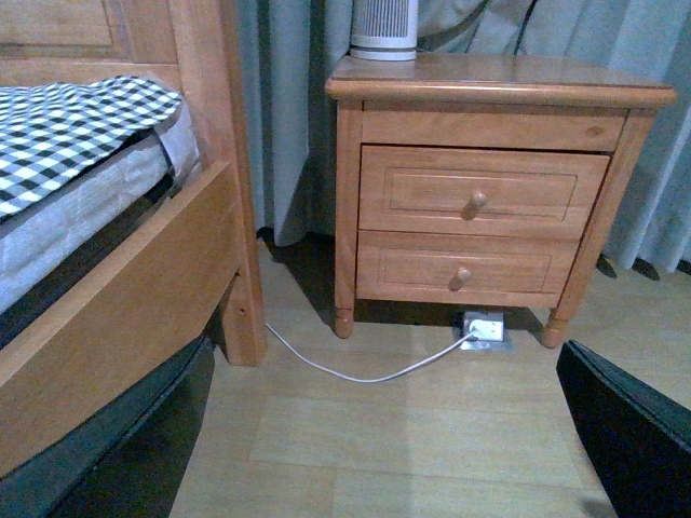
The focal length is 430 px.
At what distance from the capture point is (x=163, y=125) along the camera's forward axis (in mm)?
456

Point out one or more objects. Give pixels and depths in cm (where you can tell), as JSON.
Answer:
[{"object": "power strip", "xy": [485, 326], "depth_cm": 84.9}, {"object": "white cable", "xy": [356, 380]}]

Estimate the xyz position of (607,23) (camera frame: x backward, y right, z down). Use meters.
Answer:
(-0.837, 0.514, -0.475)

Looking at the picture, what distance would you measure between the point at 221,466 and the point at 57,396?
415 millimetres

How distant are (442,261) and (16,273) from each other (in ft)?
1.94

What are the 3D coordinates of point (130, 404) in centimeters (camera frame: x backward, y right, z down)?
(-7.4, -3.7, 2.4)

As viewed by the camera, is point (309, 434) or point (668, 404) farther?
point (309, 434)

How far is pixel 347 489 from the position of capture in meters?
0.59

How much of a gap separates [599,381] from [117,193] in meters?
0.39

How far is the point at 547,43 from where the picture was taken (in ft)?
2.81

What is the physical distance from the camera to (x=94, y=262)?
0.35 meters

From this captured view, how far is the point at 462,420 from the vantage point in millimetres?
694

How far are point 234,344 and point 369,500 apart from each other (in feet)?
1.12

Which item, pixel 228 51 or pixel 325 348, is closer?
pixel 228 51

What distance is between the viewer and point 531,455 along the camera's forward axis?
0.64 metres

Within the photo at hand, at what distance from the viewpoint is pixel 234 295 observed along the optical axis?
701mm

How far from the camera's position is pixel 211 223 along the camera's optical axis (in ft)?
1.69
